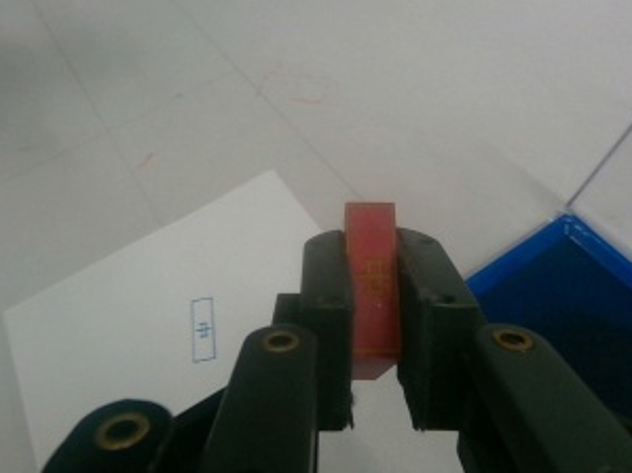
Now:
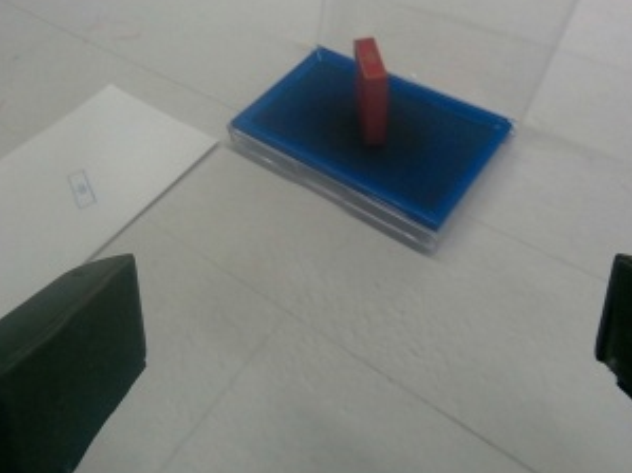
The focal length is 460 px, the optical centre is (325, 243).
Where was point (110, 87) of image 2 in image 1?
[272, 174]
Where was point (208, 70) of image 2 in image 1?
[397, 185]
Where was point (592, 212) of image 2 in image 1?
out of view
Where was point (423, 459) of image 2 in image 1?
out of view
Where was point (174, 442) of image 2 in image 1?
out of view
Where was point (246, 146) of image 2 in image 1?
hidden
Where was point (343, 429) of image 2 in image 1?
out of view
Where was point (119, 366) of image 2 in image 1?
on the gripper
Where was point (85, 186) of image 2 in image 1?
[208, 327]
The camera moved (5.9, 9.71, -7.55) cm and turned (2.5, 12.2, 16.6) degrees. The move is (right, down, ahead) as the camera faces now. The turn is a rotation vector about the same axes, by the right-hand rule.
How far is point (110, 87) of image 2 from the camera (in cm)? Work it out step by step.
Match in image 1: (272, 174)
Lens distortion: small
Corrected for the turn = (272, 174) rotated by (-2.5, -12.2, -16.6) degrees = (155, 225)
Disparity in y = 225 - 87 = 138 px
Pixels from centre = 225 - 243 = -18 px
Depth = (focal length × move down - pixels from centre × move ahead) / disparity = (460 × 9.71 - (-18) × (-7.55)) / 138 = (4466.6 - 135.9) / 138 = 4330.7 / 138 = 31.4 cm
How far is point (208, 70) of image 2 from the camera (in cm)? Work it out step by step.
Match in image 1: (397, 185)
Lens distortion: small
Corrected for the turn = (397, 185) rotated by (-2.5, -12.2, -16.6) degrees = (283, 202)
Disparity in y = 202 - 70 = 132 px
Pixels from centre = 202 - 243 = -41 px
Depth = (focal length × move down - pixels from centre × move ahead) / disparity = (460 × 9.71 - (-41) × (-7.55)) / 132 = (4466.6 - 309.55) / 132 = 4157.05 / 132 = 31.5 cm
